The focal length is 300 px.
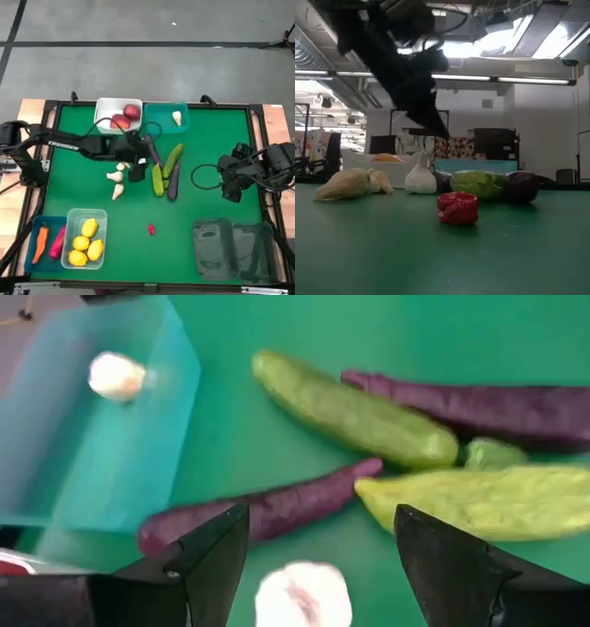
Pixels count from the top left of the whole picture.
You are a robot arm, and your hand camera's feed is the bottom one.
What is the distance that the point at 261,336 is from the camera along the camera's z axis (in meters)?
0.29

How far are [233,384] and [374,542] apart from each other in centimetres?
18.2

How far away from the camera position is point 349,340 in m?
0.26

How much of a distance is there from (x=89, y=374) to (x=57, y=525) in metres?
0.15

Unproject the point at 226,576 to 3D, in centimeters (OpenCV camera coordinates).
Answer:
(-1.9, 3.0, 7.9)

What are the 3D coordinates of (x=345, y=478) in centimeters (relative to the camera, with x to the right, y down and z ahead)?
(2.9, 0.9, 18.4)

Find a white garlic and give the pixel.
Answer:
(303, 592)

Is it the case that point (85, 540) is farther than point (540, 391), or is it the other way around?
point (85, 540)

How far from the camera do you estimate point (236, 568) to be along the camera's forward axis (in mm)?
88

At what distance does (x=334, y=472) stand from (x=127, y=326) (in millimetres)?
236

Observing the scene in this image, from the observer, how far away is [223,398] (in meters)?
0.27

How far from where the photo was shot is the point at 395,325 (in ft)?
0.84

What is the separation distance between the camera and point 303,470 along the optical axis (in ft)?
0.74

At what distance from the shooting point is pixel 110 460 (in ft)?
0.86

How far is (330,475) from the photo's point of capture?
7.43 inches

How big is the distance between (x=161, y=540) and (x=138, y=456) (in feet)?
0.20

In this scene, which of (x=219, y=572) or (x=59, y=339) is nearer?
(x=219, y=572)

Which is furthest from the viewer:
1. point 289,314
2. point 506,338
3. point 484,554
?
point 289,314
